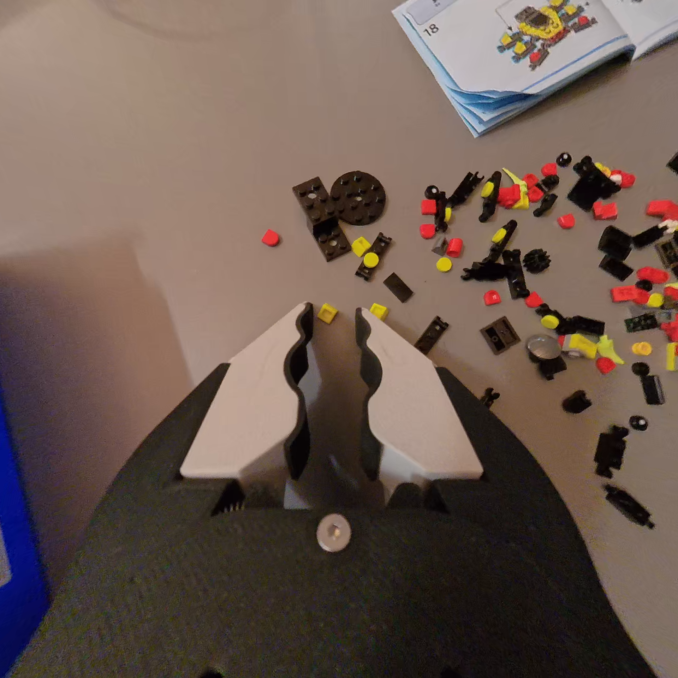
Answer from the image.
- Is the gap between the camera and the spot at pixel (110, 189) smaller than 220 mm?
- yes
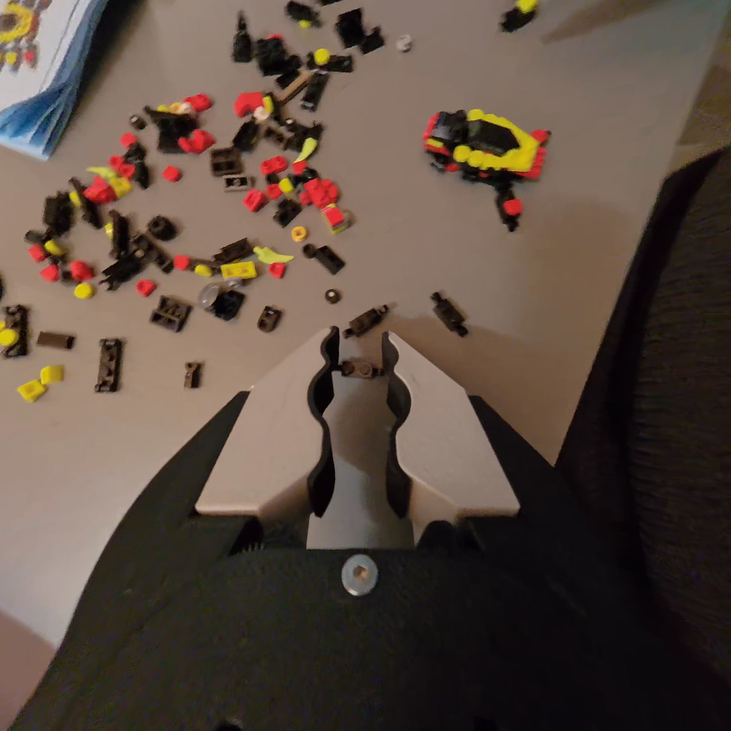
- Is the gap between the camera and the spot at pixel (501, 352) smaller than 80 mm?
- no
